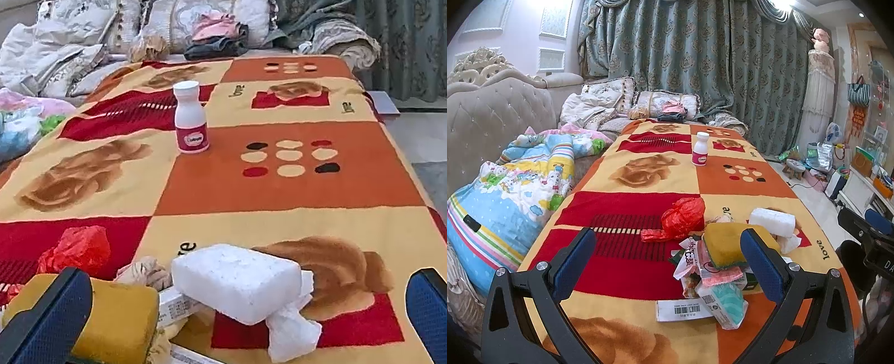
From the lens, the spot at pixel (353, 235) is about 37.3 centimeters away.
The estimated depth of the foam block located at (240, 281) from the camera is 24.6 centimeters.
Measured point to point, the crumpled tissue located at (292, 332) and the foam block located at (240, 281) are 5.3 centimeters apart.
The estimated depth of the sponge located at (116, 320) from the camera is 20.9 centimeters.
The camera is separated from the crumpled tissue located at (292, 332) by 24.5 centimeters.
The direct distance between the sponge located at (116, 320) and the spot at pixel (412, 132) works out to 180.4 centimeters.
